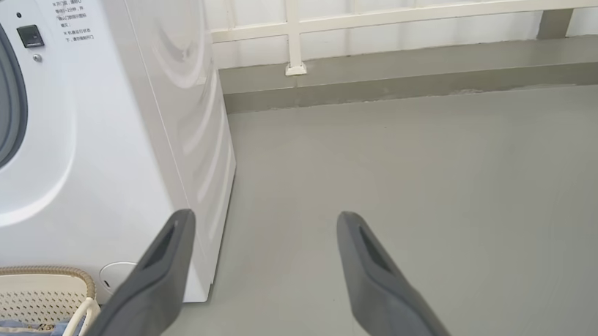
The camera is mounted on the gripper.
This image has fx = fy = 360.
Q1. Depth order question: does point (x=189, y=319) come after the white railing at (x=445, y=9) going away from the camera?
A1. No.

